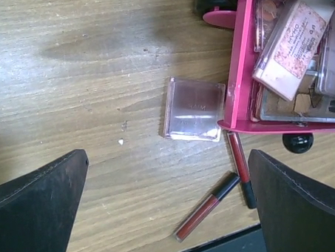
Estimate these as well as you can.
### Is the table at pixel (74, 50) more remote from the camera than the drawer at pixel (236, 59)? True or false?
true

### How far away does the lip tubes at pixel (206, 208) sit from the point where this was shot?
Close to 34.1 centimetres.

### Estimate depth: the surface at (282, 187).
That's 10.1 centimetres.

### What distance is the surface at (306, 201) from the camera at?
Roughly 8.2 centimetres from the viewpoint.

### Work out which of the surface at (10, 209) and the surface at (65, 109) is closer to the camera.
The surface at (10, 209), I think.

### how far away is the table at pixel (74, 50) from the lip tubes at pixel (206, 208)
I'd say 22.6 centimetres.

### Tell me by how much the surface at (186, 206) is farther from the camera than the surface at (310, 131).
7.7 centimetres farther.

